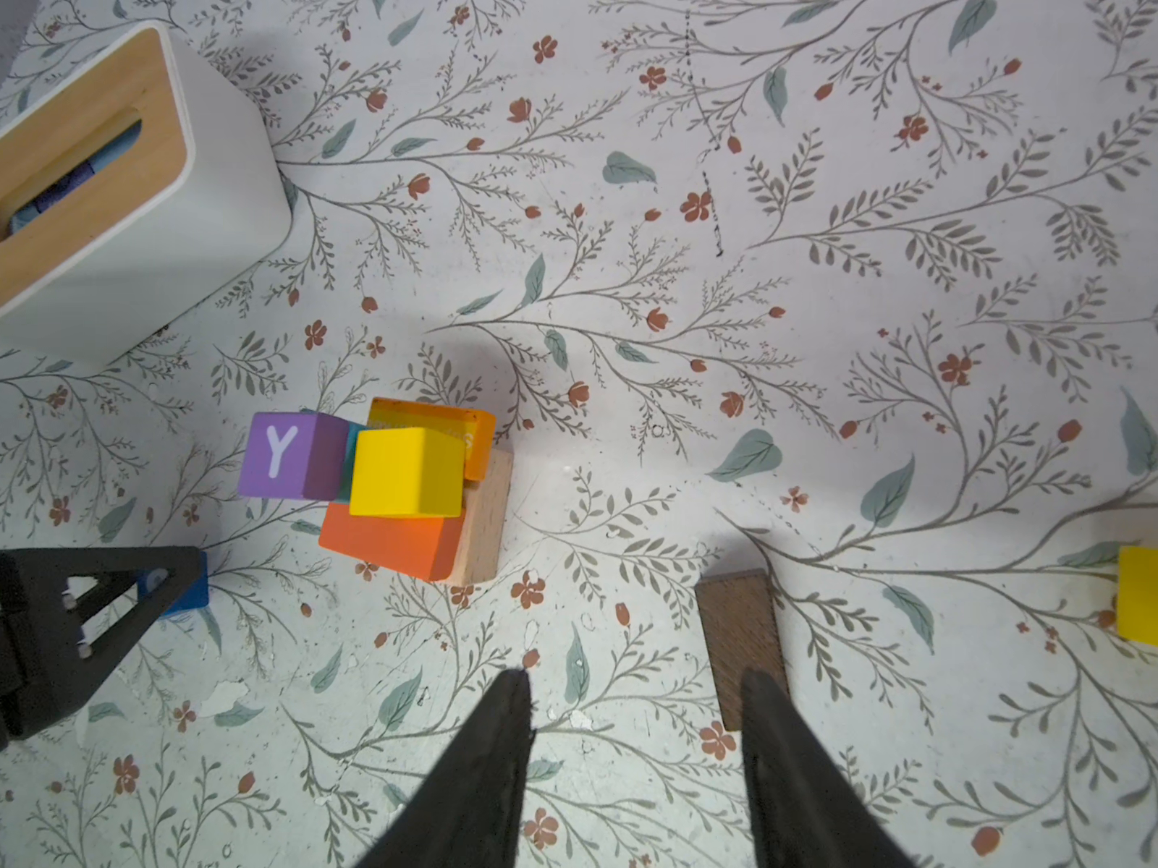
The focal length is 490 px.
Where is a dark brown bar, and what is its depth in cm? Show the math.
Position in the image: (741, 639)
Edge pixels: (708, 654), (779, 639)
Size in the image = sqrt((779 - 708)^2 + (654 - 639)^2) = 73 px
Actual size: about 2.9 cm
Distance = focal length * actual size / size in the image = 490 * 2.9 / 73 = 19.5 cm
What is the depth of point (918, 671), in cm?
19.6
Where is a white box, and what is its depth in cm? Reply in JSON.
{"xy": [119, 195], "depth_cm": 26.4}
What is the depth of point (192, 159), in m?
0.256
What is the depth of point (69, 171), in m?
0.298
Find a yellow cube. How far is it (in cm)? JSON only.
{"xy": [407, 471], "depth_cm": 17.8}
